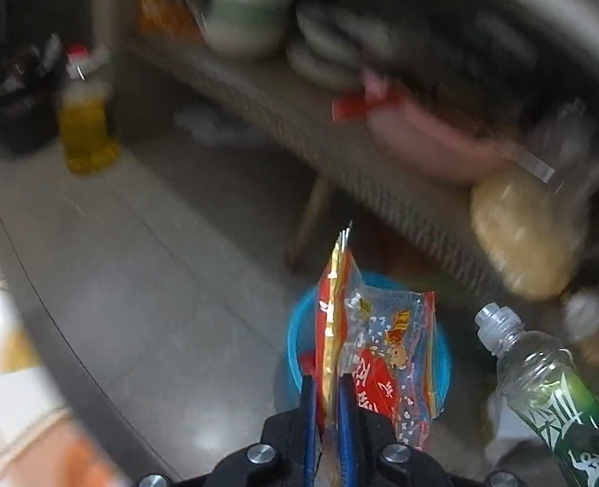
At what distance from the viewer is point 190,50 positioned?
56.2cm

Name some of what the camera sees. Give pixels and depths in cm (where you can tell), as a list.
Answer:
- low shelf [299, 112]: 49.0 cm
- green sports-drink bottle [563, 410]
- black pot [18, 106]
- oil bottle [85, 129]: 69.9 cm
- clear snack wrapper [377, 354]
- blue plastic basket [294, 331]: 46.9 cm

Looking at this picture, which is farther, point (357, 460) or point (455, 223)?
point (455, 223)

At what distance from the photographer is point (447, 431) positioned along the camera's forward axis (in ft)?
1.94

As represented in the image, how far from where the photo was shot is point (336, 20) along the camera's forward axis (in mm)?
526

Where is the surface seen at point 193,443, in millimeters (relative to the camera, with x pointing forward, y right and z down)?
(489, -185, 327)

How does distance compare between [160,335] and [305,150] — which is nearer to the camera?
[305,150]

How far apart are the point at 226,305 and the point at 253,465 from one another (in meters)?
0.62

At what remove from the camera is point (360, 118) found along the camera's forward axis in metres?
0.51

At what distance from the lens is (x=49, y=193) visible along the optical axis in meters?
0.73

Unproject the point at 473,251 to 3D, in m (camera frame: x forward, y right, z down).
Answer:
(0.402, 0.222, 0.004)

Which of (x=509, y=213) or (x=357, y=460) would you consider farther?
(x=509, y=213)

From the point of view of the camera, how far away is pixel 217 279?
69.3 cm

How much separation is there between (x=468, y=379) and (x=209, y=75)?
2.671ft

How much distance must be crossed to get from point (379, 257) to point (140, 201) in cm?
57.8

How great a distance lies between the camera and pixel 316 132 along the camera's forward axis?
0.47 meters

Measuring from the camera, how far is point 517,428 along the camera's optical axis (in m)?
0.48

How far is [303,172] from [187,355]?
0.59m
